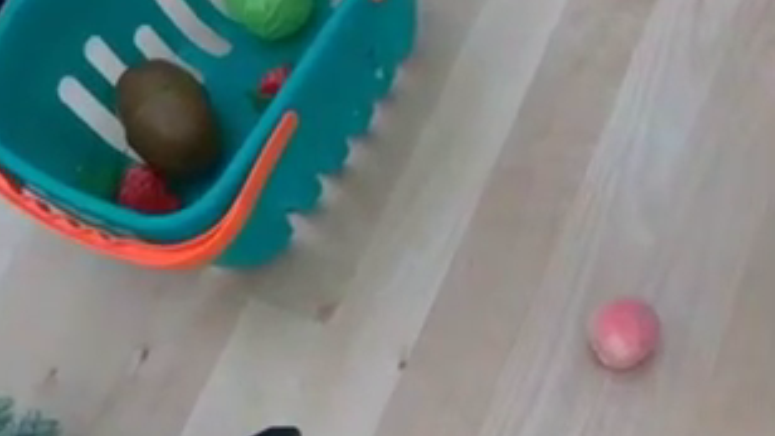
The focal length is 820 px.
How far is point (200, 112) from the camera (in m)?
0.42
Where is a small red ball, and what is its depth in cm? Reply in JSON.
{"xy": [625, 328], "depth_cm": 37.5}
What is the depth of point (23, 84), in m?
0.39
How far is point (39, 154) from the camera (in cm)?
40.2
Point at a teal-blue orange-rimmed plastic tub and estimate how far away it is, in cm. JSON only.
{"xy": [117, 6], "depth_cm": 42.6}
